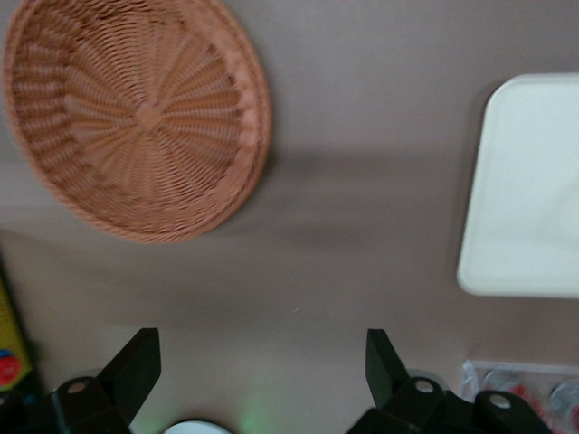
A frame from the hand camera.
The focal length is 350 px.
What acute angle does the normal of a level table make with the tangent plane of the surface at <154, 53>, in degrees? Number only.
89
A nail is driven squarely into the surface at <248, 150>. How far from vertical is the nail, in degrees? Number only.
49
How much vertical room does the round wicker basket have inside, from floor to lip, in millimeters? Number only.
44
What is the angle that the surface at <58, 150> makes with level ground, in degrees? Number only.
53
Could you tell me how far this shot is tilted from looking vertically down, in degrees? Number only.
21
